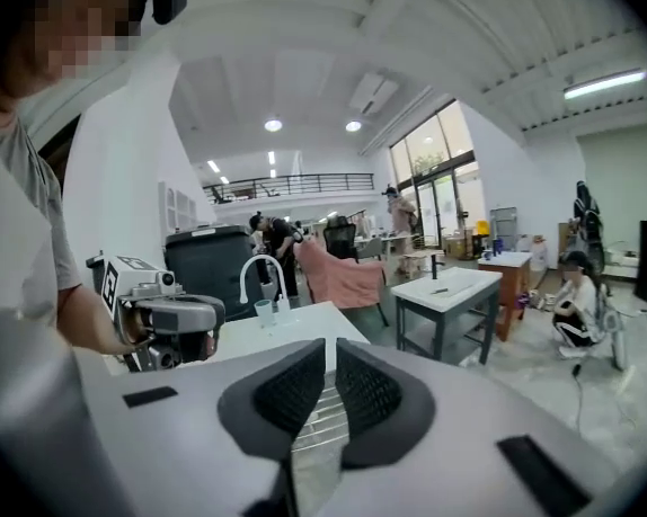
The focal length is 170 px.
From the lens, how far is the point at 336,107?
4605 millimetres

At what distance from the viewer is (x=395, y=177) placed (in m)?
6.081

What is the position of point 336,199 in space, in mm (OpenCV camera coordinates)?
(500, -2315, 6521)

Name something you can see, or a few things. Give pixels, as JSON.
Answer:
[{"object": "faucet", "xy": [283, 292]}]

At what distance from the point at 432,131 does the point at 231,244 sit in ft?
20.494

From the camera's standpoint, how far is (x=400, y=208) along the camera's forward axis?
8.945 feet

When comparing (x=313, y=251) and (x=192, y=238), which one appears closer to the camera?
(x=192, y=238)

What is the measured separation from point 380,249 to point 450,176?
385.1cm

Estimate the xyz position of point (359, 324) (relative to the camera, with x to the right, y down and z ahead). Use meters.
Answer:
(0.384, 0.729, 1.776)

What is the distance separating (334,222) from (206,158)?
6.055m

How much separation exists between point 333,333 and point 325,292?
64.5cm

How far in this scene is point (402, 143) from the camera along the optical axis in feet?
17.392

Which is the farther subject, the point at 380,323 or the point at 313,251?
the point at 380,323

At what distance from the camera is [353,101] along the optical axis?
4.176 metres

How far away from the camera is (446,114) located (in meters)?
3.303

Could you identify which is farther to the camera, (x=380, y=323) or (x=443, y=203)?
(x=443, y=203)

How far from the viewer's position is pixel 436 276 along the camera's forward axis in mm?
1058

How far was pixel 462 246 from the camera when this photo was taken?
3.336m
